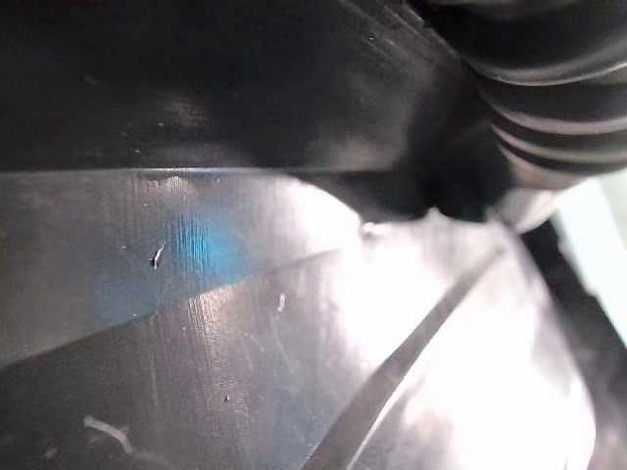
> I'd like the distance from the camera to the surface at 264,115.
Somewhere near 69 millimeters.
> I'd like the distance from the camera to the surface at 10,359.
Somewhere near 48 millimeters.
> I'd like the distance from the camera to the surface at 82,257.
Somewhere near 58 millimeters.
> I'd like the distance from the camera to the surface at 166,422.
Somewhere near 67 millimeters.
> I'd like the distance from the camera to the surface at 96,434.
Somewhere near 64 millimeters.
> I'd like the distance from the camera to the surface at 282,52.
Somewhere near 70 millimeters.
